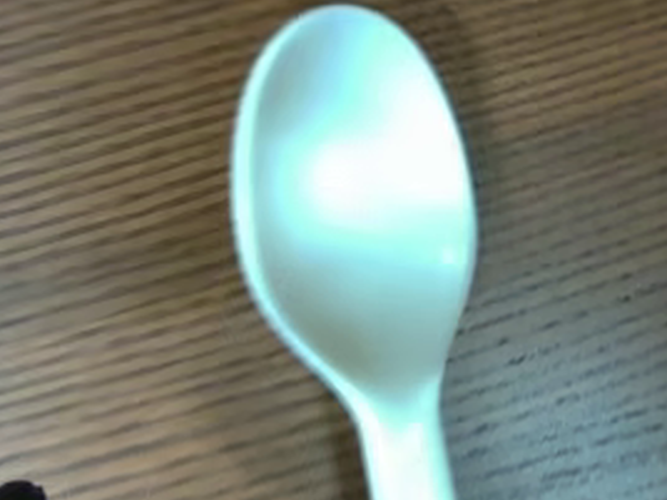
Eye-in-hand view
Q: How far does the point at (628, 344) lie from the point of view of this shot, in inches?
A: 5.2 inches.
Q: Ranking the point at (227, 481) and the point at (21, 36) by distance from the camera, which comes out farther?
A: The point at (227, 481).
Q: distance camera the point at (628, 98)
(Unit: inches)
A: 4.8 inches.
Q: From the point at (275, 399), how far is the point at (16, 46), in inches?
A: 2.5 inches.
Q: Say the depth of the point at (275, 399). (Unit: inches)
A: 5.0 inches.
